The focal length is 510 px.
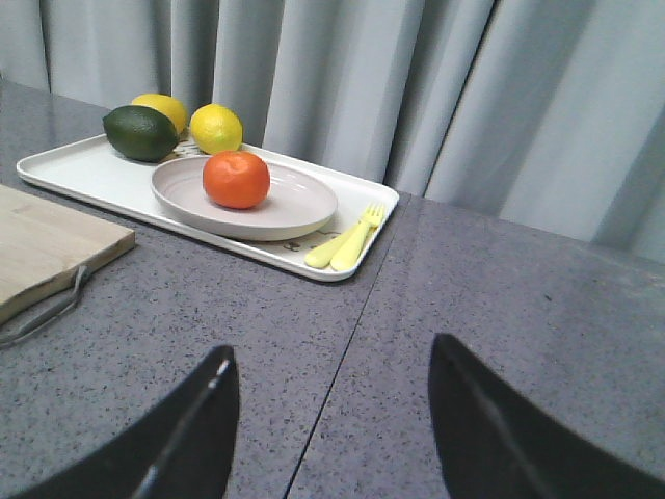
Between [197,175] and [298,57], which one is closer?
[197,175]

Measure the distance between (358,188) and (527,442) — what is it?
2.045ft

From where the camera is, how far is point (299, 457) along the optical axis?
29.4 centimetres

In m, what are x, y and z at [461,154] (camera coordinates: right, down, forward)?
(0.178, -0.112, 0.689)

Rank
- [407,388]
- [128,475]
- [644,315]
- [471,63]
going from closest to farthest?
1. [128,475]
2. [407,388]
3. [644,315]
4. [471,63]

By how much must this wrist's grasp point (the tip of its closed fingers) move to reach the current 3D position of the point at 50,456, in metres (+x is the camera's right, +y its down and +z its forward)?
(-0.146, 0.081, 0.148)

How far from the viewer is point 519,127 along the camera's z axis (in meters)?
0.67

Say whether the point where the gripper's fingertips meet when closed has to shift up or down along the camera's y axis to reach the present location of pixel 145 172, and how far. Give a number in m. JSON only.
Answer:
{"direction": "up", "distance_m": 0.109}

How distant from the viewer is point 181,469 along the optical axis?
0.07 metres

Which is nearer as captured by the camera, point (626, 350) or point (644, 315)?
point (626, 350)

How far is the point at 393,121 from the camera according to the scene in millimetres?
703

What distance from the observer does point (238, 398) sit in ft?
0.36

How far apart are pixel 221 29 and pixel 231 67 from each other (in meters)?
0.05

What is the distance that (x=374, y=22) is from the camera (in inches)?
25.53

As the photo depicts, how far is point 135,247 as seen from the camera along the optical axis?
1.502 ft

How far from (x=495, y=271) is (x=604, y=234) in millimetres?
235

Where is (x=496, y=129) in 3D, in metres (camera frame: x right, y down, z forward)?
(0.220, -0.142, 0.676)

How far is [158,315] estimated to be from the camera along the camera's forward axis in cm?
38.0

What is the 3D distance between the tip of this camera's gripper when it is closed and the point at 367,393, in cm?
24.6

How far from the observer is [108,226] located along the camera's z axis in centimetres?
45.2

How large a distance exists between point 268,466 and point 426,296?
0.24 metres

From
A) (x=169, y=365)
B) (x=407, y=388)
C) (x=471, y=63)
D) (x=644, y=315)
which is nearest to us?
(x=169, y=365)

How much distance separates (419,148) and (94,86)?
0.52 metres

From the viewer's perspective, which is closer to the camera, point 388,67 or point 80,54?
point 388,67

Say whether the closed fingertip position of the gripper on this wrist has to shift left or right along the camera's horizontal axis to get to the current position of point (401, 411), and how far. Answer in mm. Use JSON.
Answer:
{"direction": "right", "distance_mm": 45}

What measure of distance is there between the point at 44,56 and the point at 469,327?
763 mm

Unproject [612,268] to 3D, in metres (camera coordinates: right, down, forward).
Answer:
(0.341, 0.037, 0.621)
